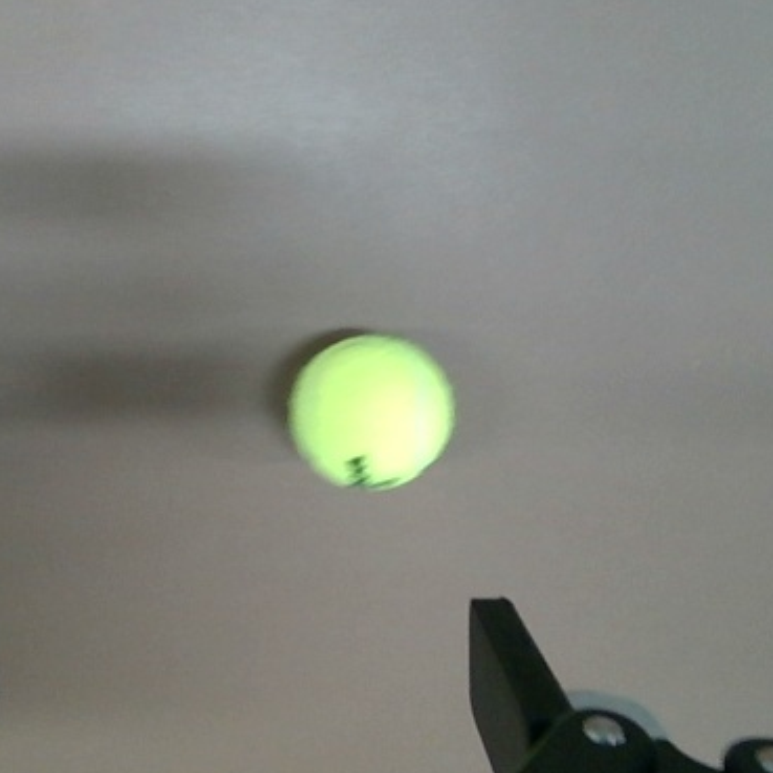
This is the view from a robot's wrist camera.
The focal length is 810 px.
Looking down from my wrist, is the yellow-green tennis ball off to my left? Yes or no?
no
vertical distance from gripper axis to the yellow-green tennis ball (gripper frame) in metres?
0.007 up
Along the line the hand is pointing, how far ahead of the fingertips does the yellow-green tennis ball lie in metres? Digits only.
0.172
